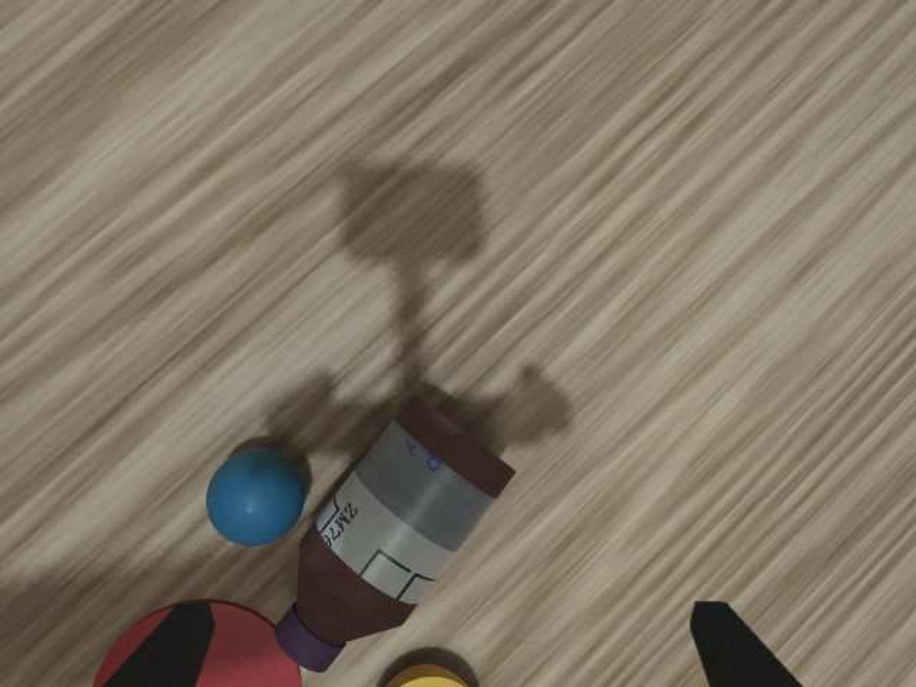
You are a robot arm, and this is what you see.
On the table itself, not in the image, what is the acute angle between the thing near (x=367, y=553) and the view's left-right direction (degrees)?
52

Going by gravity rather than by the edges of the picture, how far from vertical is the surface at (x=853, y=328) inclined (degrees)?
90

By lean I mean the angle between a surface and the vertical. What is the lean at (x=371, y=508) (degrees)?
52

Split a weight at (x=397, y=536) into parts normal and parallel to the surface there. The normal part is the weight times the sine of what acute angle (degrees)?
83

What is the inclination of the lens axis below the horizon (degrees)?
80

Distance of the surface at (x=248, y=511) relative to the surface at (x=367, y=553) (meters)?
0.05

